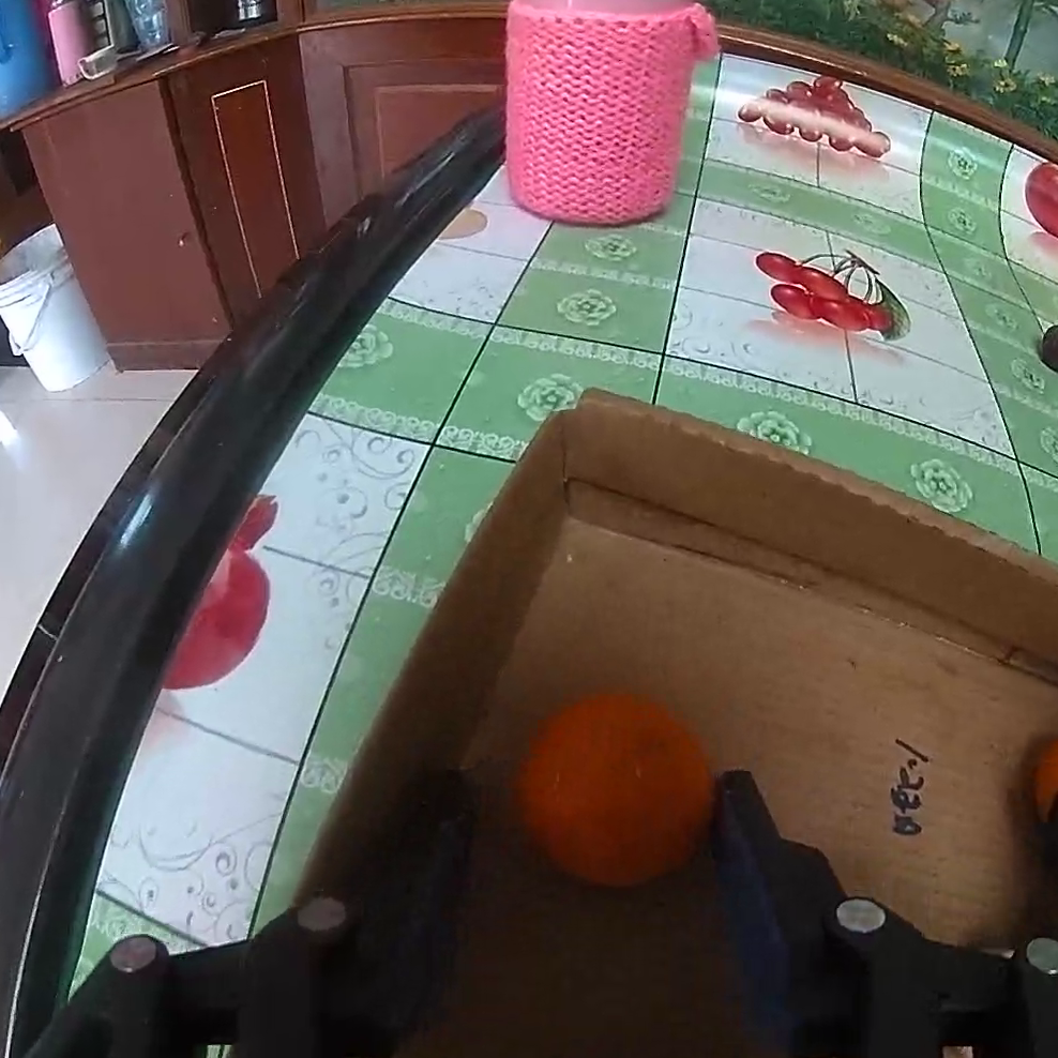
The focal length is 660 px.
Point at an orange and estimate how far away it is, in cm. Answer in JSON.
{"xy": [611, 786], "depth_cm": 10.4}
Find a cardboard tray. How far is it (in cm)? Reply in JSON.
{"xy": [826, 626], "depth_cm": 15.5}
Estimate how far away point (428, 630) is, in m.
0.110
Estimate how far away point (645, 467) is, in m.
0.146
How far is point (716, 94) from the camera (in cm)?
30.4
